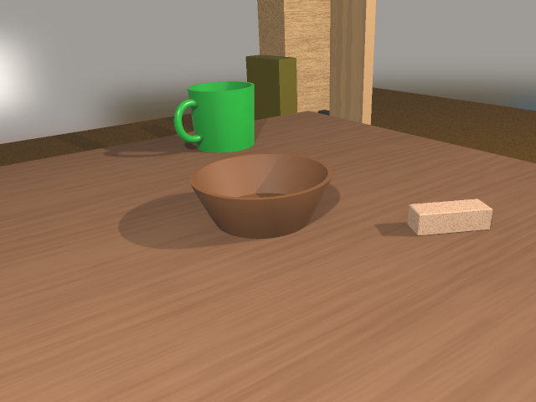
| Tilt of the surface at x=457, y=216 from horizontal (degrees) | 88 |
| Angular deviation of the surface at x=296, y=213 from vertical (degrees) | 25 |
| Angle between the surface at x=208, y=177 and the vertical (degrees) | 22 |
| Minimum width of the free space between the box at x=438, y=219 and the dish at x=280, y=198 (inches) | 2.7 |
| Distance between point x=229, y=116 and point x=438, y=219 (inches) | 12.7 |
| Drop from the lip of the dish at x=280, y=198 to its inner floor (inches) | 1.4 |
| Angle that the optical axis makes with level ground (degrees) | 22 |
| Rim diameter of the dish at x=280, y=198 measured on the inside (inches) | 4.5 |
